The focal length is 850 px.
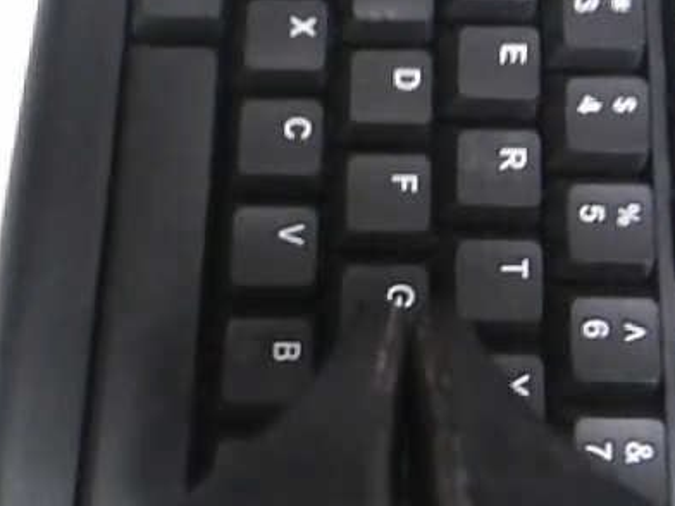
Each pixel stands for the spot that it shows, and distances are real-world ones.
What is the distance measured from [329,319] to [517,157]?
0.140 feet

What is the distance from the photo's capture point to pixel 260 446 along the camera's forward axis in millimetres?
79

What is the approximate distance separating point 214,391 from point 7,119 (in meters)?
0.072

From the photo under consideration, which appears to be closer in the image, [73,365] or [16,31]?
[73,365]

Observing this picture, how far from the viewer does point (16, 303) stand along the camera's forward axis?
0.502 ft

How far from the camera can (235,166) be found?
5.82 inches

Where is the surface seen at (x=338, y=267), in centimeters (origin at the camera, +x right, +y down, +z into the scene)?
(0.0, 0.2, 14.6)

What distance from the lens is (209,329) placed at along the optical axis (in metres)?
0.147

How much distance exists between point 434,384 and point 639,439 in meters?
0.061

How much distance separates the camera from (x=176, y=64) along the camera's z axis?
0.152 m

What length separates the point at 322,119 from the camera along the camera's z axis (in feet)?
0.486

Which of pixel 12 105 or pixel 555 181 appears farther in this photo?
pixel 12 105

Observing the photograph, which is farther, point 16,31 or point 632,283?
point 16,31

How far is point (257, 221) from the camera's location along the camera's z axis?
0.479 feet

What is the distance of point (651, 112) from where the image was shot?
0.145m

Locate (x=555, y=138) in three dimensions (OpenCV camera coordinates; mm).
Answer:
(38, -20, 145)

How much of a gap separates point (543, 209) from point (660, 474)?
0.151 ft

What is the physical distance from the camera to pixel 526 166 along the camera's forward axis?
0.144 m

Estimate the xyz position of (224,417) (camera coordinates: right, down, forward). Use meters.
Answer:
(-0.018, 0.027, 0.144)

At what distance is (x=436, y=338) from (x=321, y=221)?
50 mm

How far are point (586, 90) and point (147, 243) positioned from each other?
0.081 metres
